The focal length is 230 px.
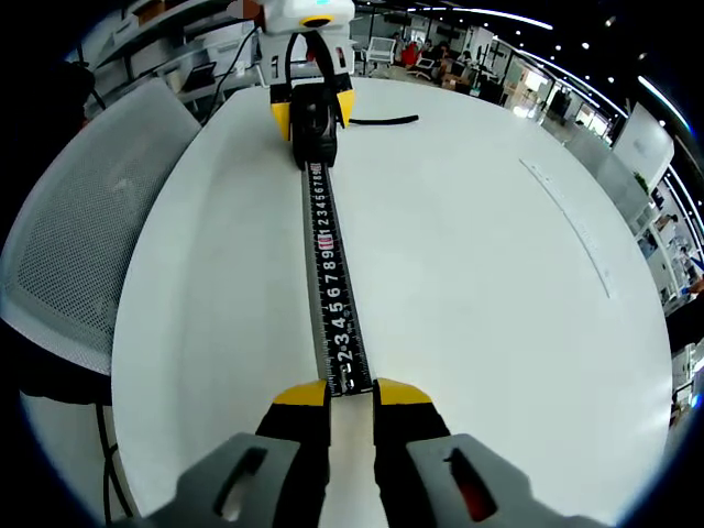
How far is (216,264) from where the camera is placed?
0.164 meters

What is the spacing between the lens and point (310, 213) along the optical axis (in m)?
0.181

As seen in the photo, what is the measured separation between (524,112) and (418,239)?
221.15 inches

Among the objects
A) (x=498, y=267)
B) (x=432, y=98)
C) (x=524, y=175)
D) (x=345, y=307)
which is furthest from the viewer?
(x=432, y=98)

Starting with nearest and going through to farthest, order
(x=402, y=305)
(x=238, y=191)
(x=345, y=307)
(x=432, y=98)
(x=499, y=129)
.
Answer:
(x=345, y=307), (x=402, y=305), (x=238, y=191), (x=499, y=129), (x=432, y=98)

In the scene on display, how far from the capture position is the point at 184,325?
135 millimetres

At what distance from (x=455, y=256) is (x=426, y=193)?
0.081 meters

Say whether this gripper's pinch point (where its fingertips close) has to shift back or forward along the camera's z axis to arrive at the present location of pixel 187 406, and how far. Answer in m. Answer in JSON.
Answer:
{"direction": "back", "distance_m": 0.019}

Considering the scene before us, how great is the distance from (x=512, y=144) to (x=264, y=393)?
58.1 cm

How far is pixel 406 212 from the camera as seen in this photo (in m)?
0.207

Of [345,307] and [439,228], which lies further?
[439,228]

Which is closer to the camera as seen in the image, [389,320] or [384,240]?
[389,320]

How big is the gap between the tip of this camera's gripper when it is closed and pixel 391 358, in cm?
2.5

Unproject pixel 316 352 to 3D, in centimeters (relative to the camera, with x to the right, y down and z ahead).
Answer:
(-2.4, 4.9, 13.6)

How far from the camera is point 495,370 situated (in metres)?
0.138

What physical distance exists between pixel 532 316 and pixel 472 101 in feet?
2.348

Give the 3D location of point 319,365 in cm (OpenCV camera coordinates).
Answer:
(-2.2, 5.5, 12.9)

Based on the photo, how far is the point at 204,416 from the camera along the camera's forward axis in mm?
106

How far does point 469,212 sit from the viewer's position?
21.8 centimetres

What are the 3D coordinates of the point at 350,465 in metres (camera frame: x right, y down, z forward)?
(-0.003, 0.115, 0.103)

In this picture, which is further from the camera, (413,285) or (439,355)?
(413,285)

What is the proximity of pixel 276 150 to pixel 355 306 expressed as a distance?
22.8 centimetres

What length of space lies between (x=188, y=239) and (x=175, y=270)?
1.31 inches

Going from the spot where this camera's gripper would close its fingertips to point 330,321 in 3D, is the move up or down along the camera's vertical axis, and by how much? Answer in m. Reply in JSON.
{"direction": "up", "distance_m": 0.033}

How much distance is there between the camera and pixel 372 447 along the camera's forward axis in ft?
0.361

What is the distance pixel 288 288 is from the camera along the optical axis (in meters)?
0.159

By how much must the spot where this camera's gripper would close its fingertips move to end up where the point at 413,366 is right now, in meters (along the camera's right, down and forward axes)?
(0.032, -0.001, 0.013)
